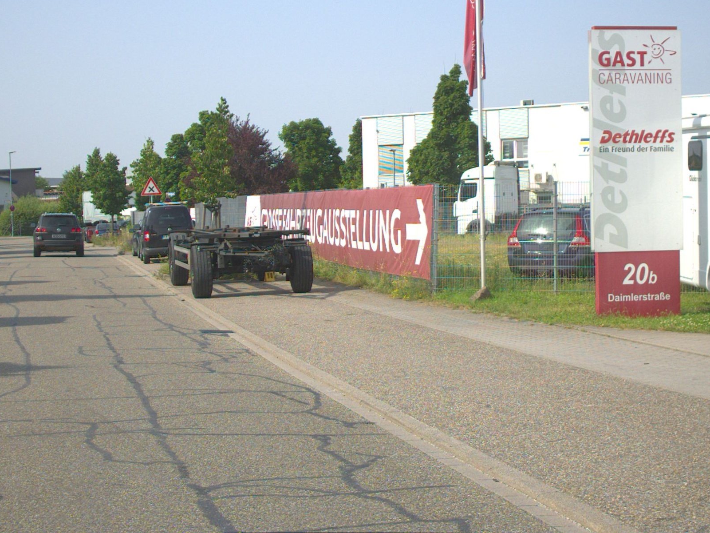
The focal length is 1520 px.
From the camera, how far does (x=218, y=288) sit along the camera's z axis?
30530mm

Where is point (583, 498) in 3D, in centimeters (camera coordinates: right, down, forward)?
(129, 130, 863)

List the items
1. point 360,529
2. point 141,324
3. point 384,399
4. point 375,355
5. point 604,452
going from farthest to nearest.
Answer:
point 141,324
point 375,355
point 384,399
point 604,452
point 360,529

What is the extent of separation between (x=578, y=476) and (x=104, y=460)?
319 cm

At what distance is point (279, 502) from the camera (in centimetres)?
873

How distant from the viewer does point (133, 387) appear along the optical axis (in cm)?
1492

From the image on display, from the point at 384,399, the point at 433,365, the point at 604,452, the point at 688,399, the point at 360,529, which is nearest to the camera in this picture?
the point at 360,529

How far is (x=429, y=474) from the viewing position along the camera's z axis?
9758 millimetres

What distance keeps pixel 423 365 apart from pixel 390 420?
3.72 m

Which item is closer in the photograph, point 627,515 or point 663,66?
point 627,515

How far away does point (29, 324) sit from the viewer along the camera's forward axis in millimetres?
23596

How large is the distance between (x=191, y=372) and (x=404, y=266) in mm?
13985

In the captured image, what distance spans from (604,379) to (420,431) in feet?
9.88

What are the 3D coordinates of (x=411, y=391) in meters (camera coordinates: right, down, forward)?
(0.52, 1.15, 14.11)

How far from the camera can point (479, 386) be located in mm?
14161

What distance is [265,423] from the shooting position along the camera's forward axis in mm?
12271

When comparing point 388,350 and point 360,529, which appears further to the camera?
point 388,350

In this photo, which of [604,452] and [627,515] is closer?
[627,515]

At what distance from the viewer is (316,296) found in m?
29.6

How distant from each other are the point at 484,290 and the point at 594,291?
75.1 inches

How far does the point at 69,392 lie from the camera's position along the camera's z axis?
1451 centimetres

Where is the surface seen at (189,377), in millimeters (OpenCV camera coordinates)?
(-1736, 1156, 15904)

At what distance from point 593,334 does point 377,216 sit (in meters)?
13.5
